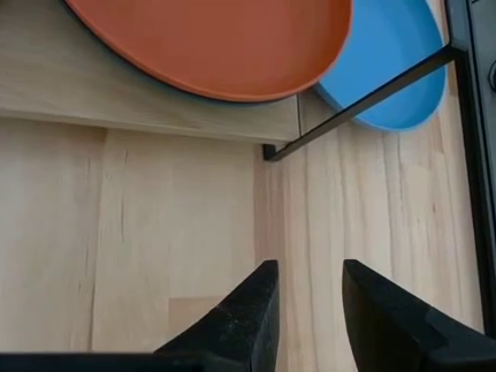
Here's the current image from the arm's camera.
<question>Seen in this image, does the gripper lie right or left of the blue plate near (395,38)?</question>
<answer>left</answer>
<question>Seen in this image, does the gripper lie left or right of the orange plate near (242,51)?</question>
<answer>right</answer>
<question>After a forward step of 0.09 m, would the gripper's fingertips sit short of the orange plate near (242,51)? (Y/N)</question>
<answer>Y</answer>
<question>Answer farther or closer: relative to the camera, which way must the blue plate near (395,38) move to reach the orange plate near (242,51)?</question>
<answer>closer</answer>
